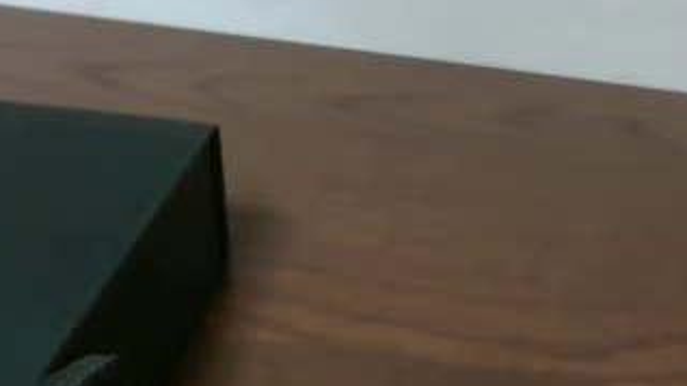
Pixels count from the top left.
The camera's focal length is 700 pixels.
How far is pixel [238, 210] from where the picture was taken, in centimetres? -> 42.3 centimetres
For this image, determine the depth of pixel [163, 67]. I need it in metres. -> 0.580 metres
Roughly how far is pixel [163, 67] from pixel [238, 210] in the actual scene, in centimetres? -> 20.7 centimetres
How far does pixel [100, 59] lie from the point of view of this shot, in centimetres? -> 58.7 centimetres
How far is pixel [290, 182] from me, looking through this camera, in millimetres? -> 447 millimetres
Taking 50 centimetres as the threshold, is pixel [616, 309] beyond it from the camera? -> nope
